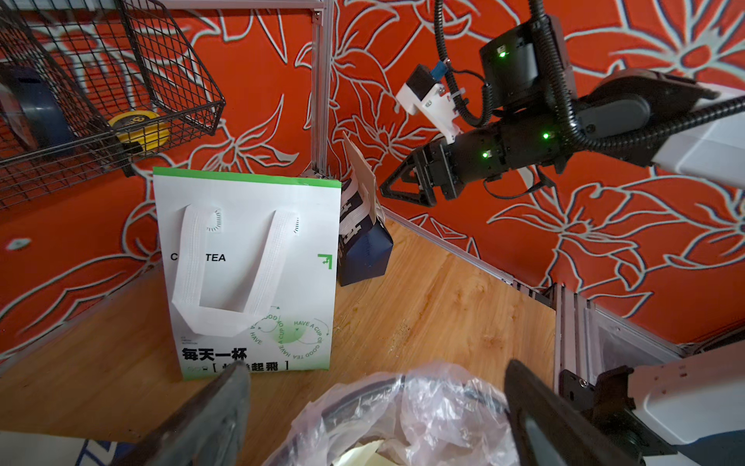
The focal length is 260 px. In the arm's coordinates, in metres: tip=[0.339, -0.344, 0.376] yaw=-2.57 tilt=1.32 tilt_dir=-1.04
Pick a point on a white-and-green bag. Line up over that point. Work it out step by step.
White-and-green bag: pixel (249, 230)
Going straight down, the gripper lands at: (349, 446)
Error right in the image ≈ -0.130 m
Error up in the image ≈ 0.188 m
Image right, in the arm's axes = (cos(yaw), sin(yaw)) = (cos(-2.57), sin(-2.57)) = (-0.841, -0.541)
Image up, in the arm's axes = (-sin(yaw), cos(yaw)) = (0.541, -0.841)
Move = error right × image right + error up × image up = -0.130 × (-0.841, -0.541) + 0.188 × (0.541, -0.841) = (0.211, -0.088) m
New position = tip + move = (0.339, -0.344) + (0.211, -0.088) = (0.550, -0.432) m
Length of the move = √(0.211² + (-0.088)²) = 0.229 m
Already lined up (within 0.02 m)? 0.229 ≥ 0.02, so no
